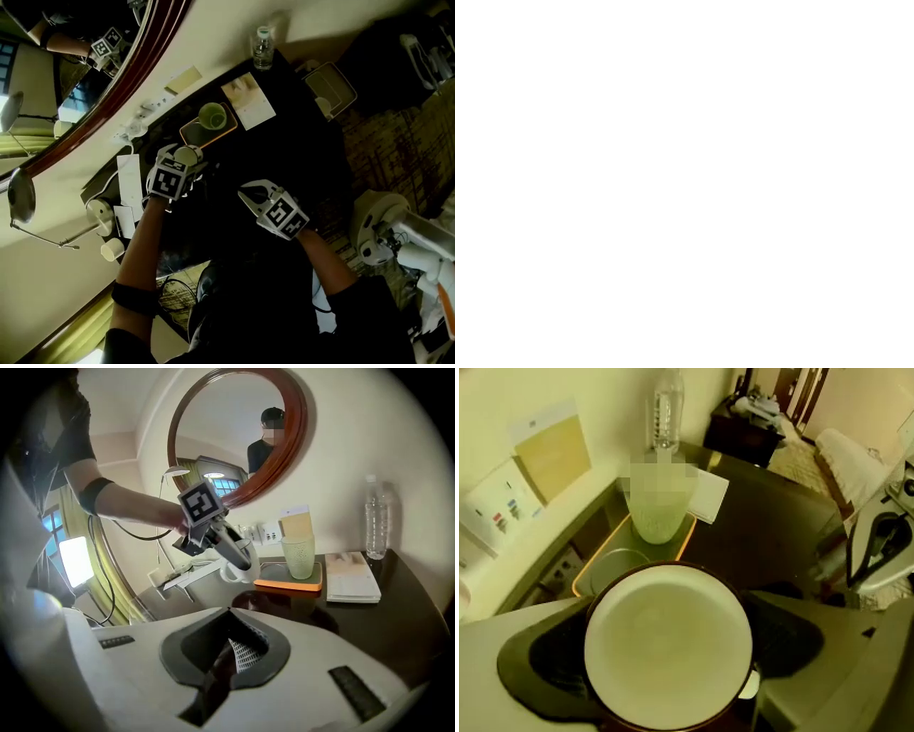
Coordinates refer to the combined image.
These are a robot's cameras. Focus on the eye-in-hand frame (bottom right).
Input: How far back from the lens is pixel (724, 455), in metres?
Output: About 0.403 metres.
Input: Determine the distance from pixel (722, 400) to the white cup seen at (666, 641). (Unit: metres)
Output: About 1.633 metres.
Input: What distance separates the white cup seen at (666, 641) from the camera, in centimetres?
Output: About 10.6 centimetres.
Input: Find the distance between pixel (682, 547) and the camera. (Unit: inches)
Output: About 9.1 inches.
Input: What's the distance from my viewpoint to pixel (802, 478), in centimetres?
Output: About 199.2 centimetres.
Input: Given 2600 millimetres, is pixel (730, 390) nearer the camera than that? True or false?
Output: True.
